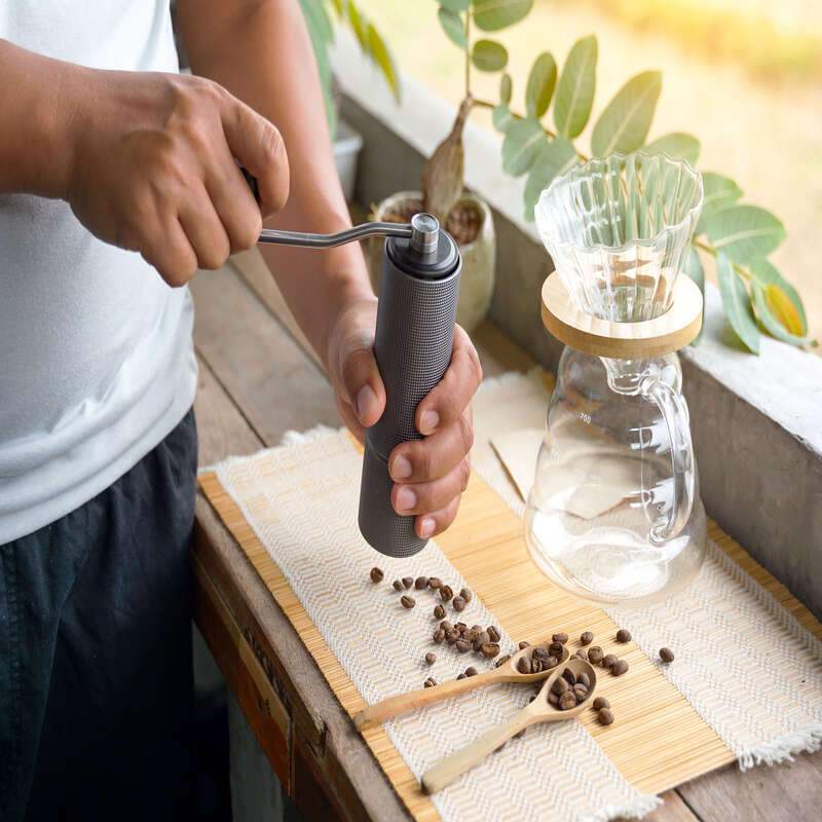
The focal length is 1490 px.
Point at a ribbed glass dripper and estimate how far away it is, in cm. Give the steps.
Position in the image: (621, 232)
Endpoints: (590, 312), (651, 154)
Span in pixels = √((651 − 590)² + (312 − 154)²) = 169 px
True span ≈ 10.0 cm
Distance = focal length × true span / span in pixels = 1490 × 10.0 / 169 = 88.2 cm
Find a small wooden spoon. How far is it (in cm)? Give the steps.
Position in the image: (454, 687)
Endpoints: (353, 720), (569, 652)
Span in pixels = √((569 − 353)² + (720 − 652)²) = 226 px
True span ≈ 12.5 cm
Distance = focal length × true span / span in pixels = 1490 × 12.5 / 226 = 82.4 cm
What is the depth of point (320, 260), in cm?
91.1
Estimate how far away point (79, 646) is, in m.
0.927
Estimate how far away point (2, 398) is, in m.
0.824
